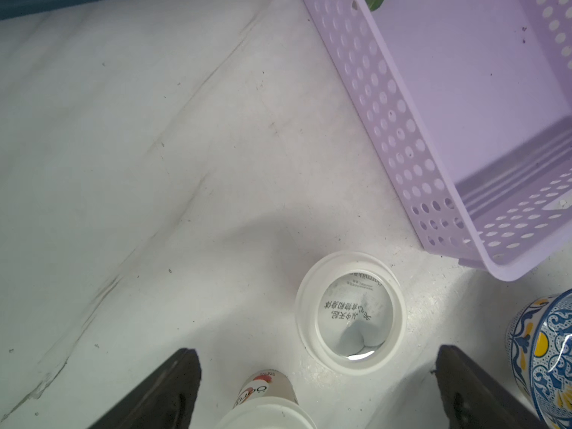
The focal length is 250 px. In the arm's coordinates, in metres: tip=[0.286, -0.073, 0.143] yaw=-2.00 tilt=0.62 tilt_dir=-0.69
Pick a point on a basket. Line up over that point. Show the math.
Basket: pixel (502, 83)
Where the gripper would land: (282, 294)
Offset right in the image ≈ 0.238 m
Offset up in the image ≈ 0.201 m
Image right, in the arm's axes = (cos(yaw), sin(yaw)) = (cos(-2.00), sin(-2.00)) = (-0.416, -0.909)
Image up, in the arm's axes = (-sin(yaw), cos(yaw)) = (0.909, -0.416)
Move = offset right × image right + offset up × image up = 0.238 × (-0.416, -0.909) + 0.201 × (0.909, -0.416) = (0.084, -0.300) m
Goal = tip + move = (0.286, -0.073) + (0.084, -0.300) = (0.370, -0.373) m
Distance to move = √(0.084² + (-0.300)²) = 0.312 m
Lined up to begin with (within 0.02 m)? 0.312 ≥ 0.02, so no
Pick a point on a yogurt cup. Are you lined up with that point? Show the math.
Yogurt cup: pixel (266, 413)
Where the gripper would land: (282, 294)
Offset right in the image ≈ -0.015 m
Offset up in the image ≈ -0.050 m
Image right, in the arm's axes = (cos(yaw), sin(yaw)) = (cos(-2.00), sin(-2.00)) = (-0.416, -0.909)
Image up, in the arm's axes = (-sin(yaw), cos(yaw)) = (0.909, -0.416)
Move = offset right × image right + offset up × image up = -0.015 × (-0.416, -0.909) + (-0.050) × (0.909, -0.416) = (-0.039, 0.034) m
Goal = tip + move = (0.286, -0.073) + (-0.039, 0.034) = (0.247, -0.039) m
Distance to move = √((-0.039)² + 0.034²) = 0.052 m
Lined up (within 0.02 m)? 0.052 ≥ 0.02, so no
